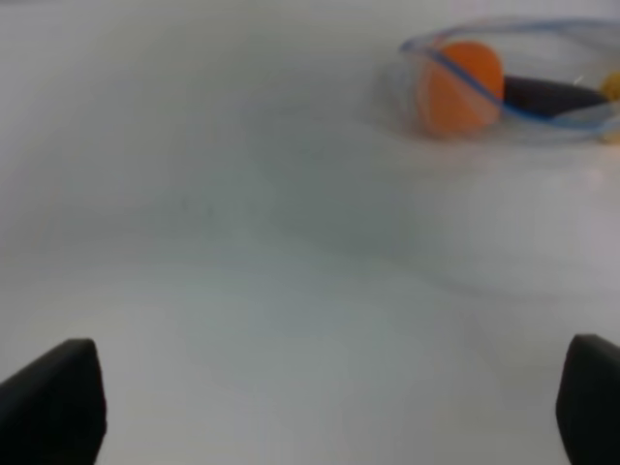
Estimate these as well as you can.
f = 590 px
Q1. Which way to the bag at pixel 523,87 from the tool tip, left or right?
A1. right

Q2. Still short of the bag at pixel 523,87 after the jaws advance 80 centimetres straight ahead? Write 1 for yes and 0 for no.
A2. 0

